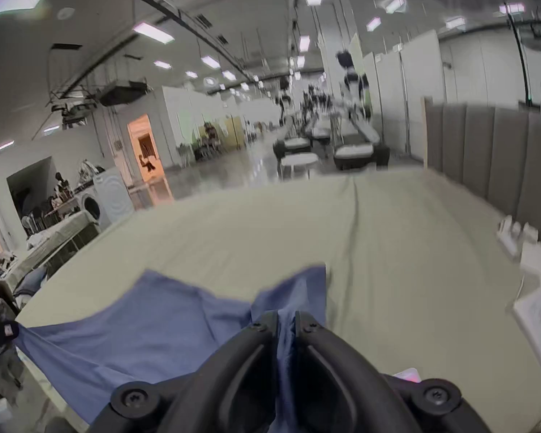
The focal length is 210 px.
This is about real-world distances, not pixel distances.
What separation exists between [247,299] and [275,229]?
268 millimetres

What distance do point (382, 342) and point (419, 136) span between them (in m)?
3.225

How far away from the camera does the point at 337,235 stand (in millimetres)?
514

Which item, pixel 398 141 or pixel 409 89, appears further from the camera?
pixel 398 141

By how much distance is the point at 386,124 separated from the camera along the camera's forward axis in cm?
335.0

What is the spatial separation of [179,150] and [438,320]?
7950mm

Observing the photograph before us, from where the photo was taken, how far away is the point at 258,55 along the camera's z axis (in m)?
6.808

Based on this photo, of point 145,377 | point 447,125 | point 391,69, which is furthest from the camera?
point 391,69

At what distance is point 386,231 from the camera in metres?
0.479

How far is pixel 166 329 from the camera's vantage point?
0.329m

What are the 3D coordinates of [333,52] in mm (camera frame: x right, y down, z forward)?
(1675, -4714, 4497)

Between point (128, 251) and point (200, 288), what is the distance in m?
0.479

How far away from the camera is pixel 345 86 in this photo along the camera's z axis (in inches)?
80.62

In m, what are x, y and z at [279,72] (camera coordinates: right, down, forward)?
(0.289, -5.846, 7.092)

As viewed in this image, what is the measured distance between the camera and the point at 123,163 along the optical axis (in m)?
6.528

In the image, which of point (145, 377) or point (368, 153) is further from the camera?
point (368, 153)

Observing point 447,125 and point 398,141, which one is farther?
point 398,141

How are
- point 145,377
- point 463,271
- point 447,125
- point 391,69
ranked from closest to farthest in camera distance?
point 145,377, point 463,271, point 447,125, point 391,69

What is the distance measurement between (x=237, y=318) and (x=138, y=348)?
21.4 cm

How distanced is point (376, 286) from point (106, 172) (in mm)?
3226

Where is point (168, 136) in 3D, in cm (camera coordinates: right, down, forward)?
(-370.9, -290.6, 658.9)

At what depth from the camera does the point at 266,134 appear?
7.633 metres

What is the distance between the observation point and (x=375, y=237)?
46.7 centimetres
